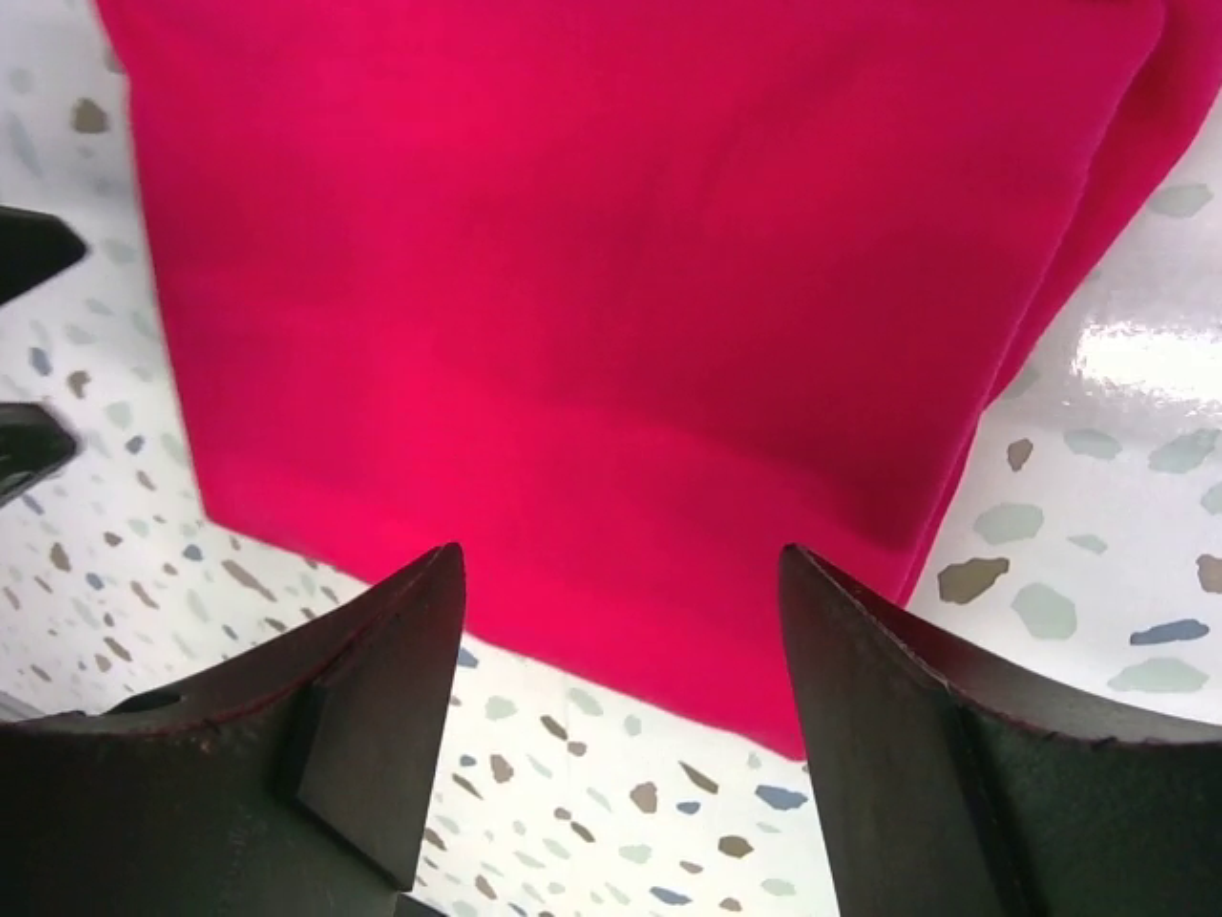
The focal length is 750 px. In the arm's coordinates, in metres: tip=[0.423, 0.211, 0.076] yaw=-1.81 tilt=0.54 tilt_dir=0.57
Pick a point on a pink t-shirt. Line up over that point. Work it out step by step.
Pink t-shirt: pixel (625, 297)
Going straight down, the gripper lands at: (682, 475)
Offset right in the picture ≈ -0.014 m
Offset up in the picture ≈ 0.042 m
Picture right, in the arm's axes = (cos(yaw), sin(yaw)) = (cos(-1.81), sin(-1.81)) = (-0.237, -0.972)
Picture up, in the arm's axes = (-sin(yaw), cos(yaw)) = (0.972, -0.237)
Move = offset right * picture right + offset up * picture up = -0.014 * (-0.237, -0.972) + 0.042 * (0.972, -0.237) = (0.044, 0.004) m
Target = tip + move = (0.423, 0.211) + (0.044, 0.004) = (0.467, 0.215) m
Length of the move = sqrt(0.044^2 + 0.004^2) = 0.044 m
Lined up to begin with (within 0.02 m)? 0.044 >= 0.02, so no
